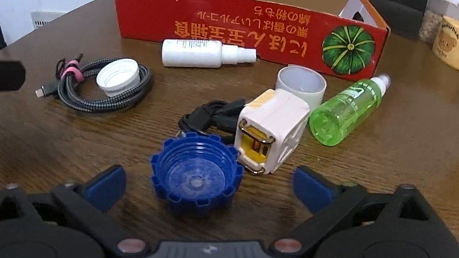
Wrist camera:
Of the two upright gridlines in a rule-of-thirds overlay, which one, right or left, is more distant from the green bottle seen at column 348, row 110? left
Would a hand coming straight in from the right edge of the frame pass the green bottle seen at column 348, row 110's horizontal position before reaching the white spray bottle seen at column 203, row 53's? yes
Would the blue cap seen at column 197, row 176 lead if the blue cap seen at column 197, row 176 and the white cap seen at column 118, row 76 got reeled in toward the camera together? yes
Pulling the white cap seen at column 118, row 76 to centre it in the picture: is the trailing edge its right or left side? left
